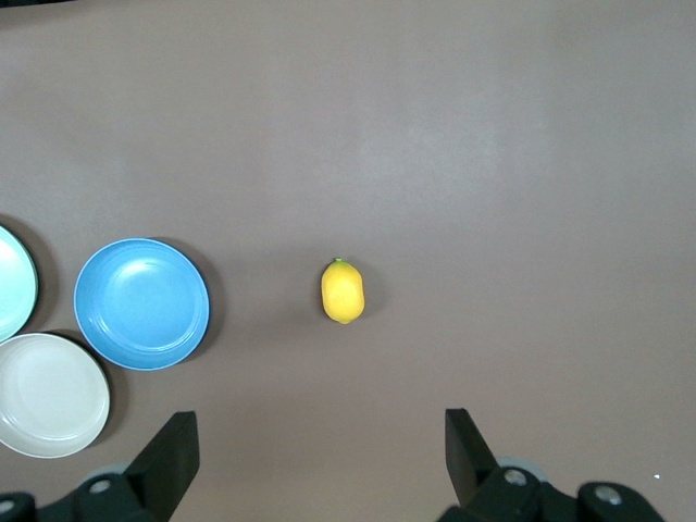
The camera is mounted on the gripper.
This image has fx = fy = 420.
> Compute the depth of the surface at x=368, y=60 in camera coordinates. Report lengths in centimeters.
roughly 59.6 centimeters
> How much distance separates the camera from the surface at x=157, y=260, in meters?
roughly 0.631 meters
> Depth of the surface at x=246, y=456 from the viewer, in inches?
roughly 26.9 inches
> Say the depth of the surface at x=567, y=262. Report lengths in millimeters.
roughly 630 millimeters
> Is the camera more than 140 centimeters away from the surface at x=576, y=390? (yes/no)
no
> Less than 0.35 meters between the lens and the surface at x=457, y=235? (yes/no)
no
